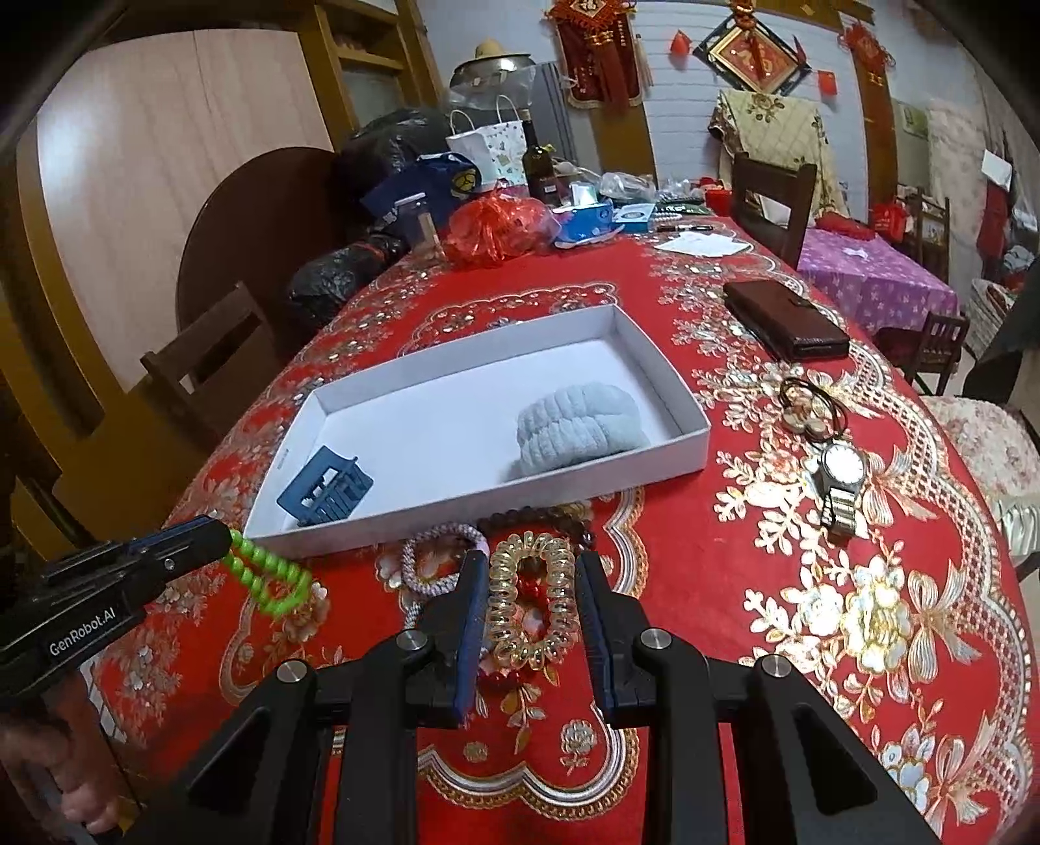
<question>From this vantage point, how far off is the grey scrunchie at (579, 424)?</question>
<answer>9.0 inches</answer>
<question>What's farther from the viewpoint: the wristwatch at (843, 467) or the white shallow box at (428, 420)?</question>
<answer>the white shallow box</answer>
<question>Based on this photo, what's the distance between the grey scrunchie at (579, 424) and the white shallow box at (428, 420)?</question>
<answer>6.6 inches</answer>
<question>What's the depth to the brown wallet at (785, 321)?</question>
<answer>12.5 inches</answer>
